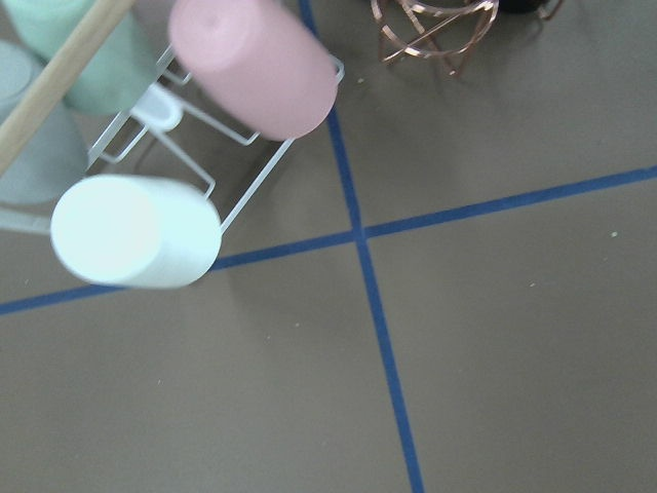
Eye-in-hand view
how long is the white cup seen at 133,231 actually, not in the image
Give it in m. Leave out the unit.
0.10
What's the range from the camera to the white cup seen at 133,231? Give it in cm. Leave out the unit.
24
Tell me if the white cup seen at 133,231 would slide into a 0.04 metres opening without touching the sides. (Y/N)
N.
